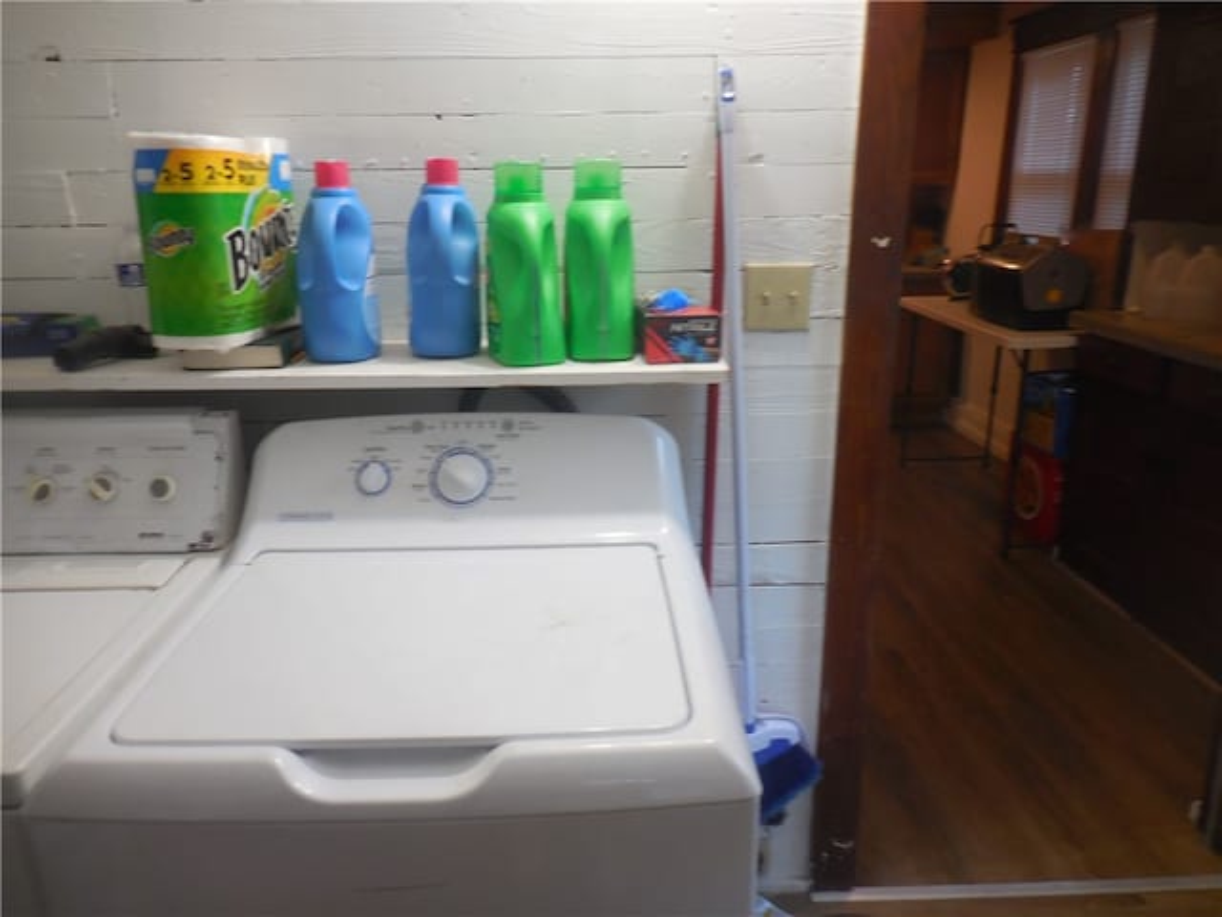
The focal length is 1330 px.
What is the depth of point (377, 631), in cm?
155.4
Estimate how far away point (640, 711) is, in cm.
142.1
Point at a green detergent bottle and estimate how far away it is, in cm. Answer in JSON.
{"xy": [522, 272], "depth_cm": 172.2}
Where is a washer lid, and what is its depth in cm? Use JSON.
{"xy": [424, 654], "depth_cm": 150.8}
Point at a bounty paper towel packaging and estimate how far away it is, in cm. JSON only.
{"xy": [214, 237], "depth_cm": 166.7}
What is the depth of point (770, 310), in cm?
195.9
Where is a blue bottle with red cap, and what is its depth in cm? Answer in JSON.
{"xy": [443, 266], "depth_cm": 174.2}
